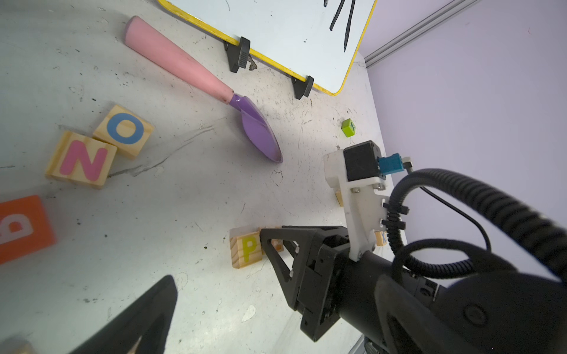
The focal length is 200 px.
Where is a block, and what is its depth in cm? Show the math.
Position in the image: (83, 156)
Edges: (73, 182), (89, 137)
Apparent size = √((89 − 73)² + (182 − 137)²) = 48 px
Actual size ≈ 3.1 cm
Depth = focal length × actual size ÷ apparent size = 200 × 3.1 ÷ 48 = 12.9 cm
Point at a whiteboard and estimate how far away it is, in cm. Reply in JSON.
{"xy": [284, 27], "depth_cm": 27.9}
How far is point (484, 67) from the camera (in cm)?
56.3
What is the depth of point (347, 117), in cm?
51.8
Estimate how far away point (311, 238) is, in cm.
17.4
